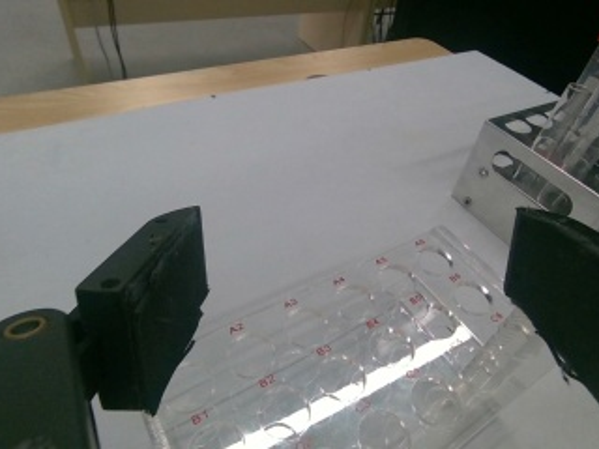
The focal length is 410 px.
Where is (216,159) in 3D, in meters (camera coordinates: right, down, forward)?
(-0.069, -0.054, 0.342)

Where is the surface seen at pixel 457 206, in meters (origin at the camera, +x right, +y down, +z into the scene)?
(0.130, -0.015, 0.328)

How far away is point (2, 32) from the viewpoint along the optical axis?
1989 millimetres

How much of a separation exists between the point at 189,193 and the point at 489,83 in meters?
0.41

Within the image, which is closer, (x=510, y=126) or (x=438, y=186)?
(x=510, y=126)

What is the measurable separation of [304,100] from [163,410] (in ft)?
1.16

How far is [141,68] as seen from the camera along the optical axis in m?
1.89

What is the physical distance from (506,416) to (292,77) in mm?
426

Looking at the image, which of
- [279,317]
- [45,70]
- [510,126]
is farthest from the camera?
[45,70]

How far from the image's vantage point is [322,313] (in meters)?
0.17

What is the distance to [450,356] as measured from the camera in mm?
155

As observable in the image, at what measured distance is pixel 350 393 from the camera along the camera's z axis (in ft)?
0.47

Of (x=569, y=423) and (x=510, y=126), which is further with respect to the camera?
(x=510, y=126)

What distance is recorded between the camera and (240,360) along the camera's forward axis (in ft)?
0.49

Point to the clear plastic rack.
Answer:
(337, 345)

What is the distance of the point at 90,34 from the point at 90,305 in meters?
1.70

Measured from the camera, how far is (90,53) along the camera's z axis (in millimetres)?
1504

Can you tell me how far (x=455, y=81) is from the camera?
19.58 inches
